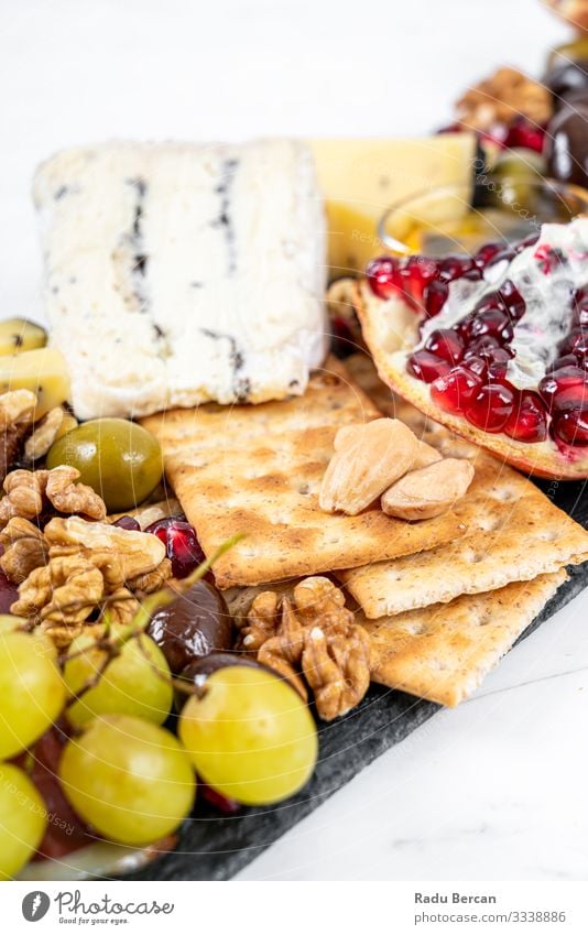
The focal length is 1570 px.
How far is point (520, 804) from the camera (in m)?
0.249
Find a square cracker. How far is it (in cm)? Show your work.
Position in the image: (280, 485)
Endpoints: (143, 423), (449, 540)
Apparent size = √((449 - 143)² + (540 - 423)²) = 328 px
Real size ≈ 6.0 cm
Distance = focal length · real size / apparent size = 1570 · 6.0 / 328 = 28.7 cm
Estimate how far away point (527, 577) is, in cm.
26.7
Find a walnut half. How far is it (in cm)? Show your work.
Position in the image: (312, 643)
Endpoints: (263, 591), (361, 698)
Apparent size = √((361 - 263)² + (698 - 591)²) = 145 px
Real size ≈ 2.3 cm
Distance = focal length · real size / apparent size = 1570 · 2.3 / 145 = 24.9 cm
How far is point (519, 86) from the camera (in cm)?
44.9
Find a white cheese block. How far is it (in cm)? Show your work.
Position in the image: (184, 272)
Endpoints: (45, 265), (325, 279)
Apparent size = √((325 - 45)² + (279 - 265)²) = 280 px
Real size ≈ 5.8 cm
Distance = focal length · real size / apparent size = 1570 · 5.8 / 280 = 32.5 cm
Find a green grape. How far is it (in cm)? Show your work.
Position in the image: (250, 736)
Endpoints: (206, 682), (297, 790)
Apparent size = √((297 - 206)² + (790 - 682)²) = 141 px
Real size ≈ 2.1 cm
Distance = focal length · real size / apparent size = 1570 · 2.1 / 141 = 23.4 cm
